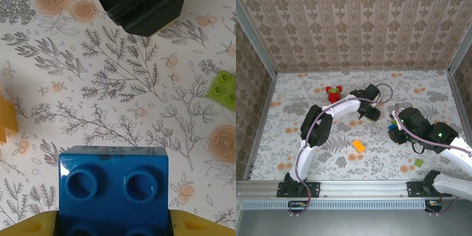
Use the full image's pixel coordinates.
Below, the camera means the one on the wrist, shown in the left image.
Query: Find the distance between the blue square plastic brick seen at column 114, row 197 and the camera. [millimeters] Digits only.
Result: 83
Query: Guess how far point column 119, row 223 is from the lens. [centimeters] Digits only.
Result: 8.3
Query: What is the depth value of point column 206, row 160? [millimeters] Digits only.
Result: 310
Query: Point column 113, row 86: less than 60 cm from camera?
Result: yep
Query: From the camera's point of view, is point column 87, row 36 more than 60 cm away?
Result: nope
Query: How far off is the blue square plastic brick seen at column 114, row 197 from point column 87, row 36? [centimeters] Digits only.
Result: 28.5
